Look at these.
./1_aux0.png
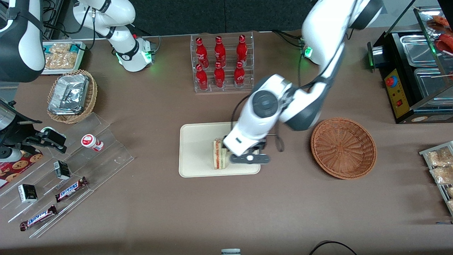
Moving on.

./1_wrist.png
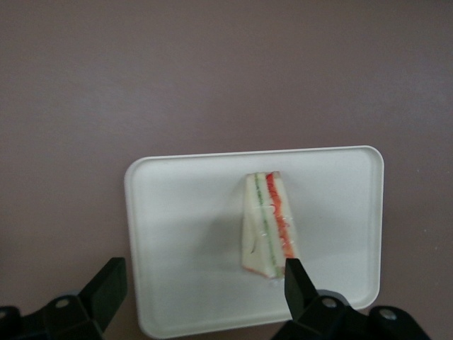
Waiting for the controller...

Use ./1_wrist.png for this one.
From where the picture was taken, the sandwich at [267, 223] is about 35.2 centimeters away.
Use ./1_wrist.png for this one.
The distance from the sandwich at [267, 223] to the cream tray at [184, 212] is 11.7 centimeters.
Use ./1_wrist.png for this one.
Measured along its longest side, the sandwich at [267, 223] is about 13.7 centimeters.
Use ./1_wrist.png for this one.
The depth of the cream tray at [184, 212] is 38.4 centimeters.
